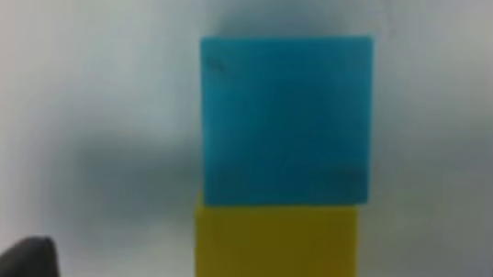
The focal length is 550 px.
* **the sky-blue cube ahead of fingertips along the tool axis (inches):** 0.7
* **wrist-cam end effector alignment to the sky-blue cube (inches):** 0.2 right, 1.2 up
